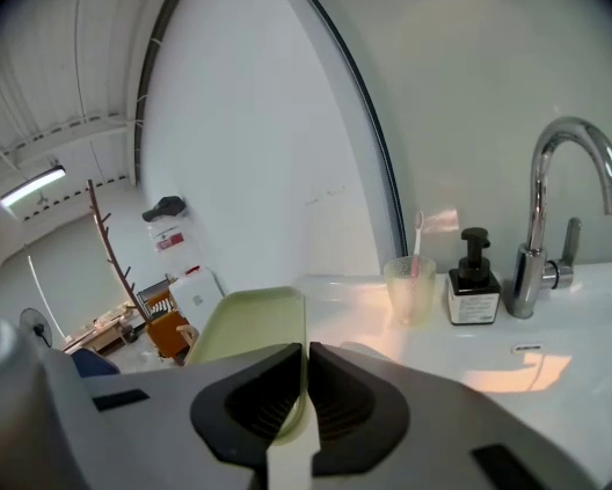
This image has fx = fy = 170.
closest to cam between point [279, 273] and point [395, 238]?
Point [395, 238]
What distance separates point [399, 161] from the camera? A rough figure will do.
39cm
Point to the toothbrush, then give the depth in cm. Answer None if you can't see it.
[419, 231], 27cm
